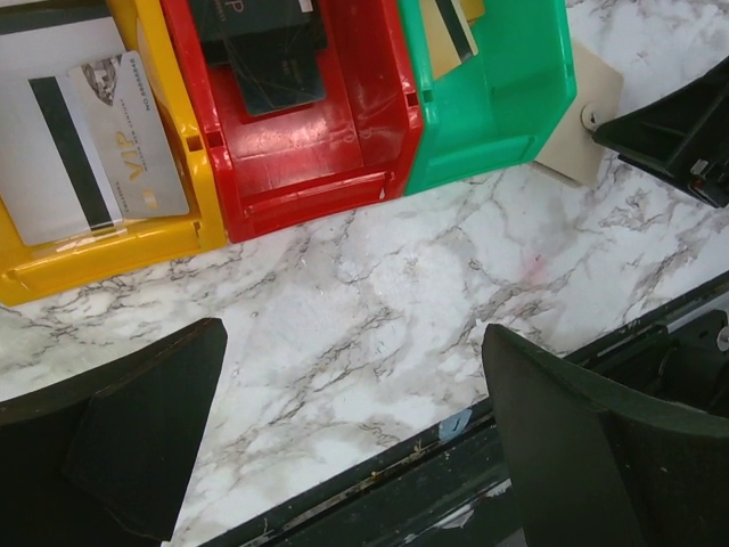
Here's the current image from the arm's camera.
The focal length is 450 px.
Prompt: Should the TCP slide left or right to align with the red tray at (335, 154)?
Response: Left

Prompt: Would the gripper still be short of the red tray at (335, 154) after advancing 10 cm in the direction it points? True or false?
Response: True

Prompt: To grab the green tray at (492, 113), do I steer left or right?
Response: Right

Prompt: How far left or right of the fingertips is the yellow tray at (41, 270) in cm? Round it.
Response: 16 cm left

Prompt: if the hand moves 20 cm straight ahead, does it still fall short of the yellow tray at (41, 270)
True or false?
Response: False

Prompt: Along the gripper's pointing direction, would the green tray at (492, 113) lie beyond a 50 cm advance? True or false?
Response: False

